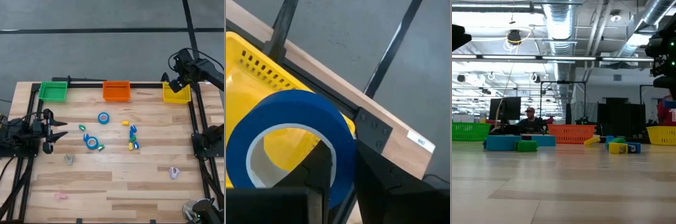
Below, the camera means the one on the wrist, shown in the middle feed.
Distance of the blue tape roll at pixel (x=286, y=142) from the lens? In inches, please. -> 9in.
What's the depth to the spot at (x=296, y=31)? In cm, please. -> 108cm.
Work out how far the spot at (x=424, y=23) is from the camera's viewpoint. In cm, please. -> 149cm.
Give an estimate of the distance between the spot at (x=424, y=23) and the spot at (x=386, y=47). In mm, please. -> 397mm.
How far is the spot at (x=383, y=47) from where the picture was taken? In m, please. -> 1.34m.
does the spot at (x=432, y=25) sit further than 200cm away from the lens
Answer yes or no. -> No.
